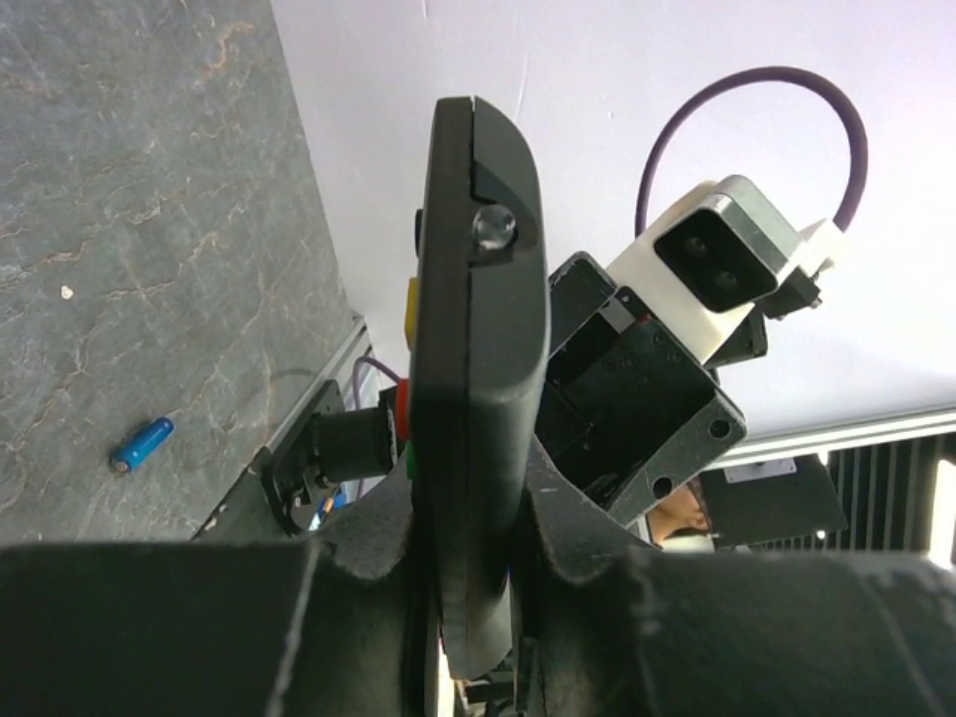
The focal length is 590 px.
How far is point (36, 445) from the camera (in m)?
0.24
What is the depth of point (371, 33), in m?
0.67
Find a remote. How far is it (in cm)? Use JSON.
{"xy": [478, 299], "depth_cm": 5.9}
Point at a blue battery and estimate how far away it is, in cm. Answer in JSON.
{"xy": [142, 442], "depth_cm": 29.3}
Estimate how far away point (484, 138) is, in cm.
7.2
